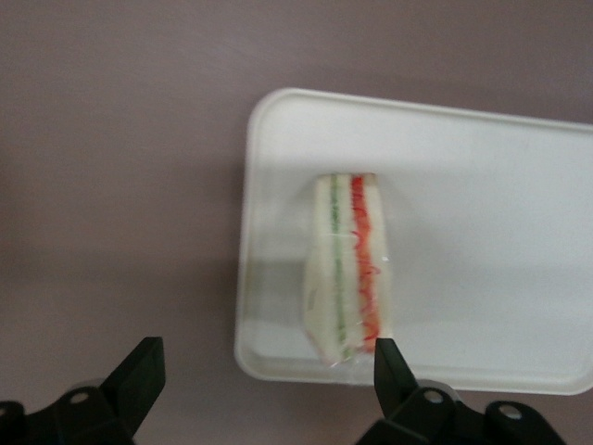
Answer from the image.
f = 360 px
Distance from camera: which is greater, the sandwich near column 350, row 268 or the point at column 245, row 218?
point at column 245, row 218
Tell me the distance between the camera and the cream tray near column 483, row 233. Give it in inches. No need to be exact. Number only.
13
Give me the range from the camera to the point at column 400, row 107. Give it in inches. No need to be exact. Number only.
11
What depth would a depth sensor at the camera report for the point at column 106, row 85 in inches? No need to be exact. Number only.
11
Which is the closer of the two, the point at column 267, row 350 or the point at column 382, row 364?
point at column 382, row 364
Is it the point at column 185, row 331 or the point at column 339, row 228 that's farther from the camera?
point at column 185, row 331
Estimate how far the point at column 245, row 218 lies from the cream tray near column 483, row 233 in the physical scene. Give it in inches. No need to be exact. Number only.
8
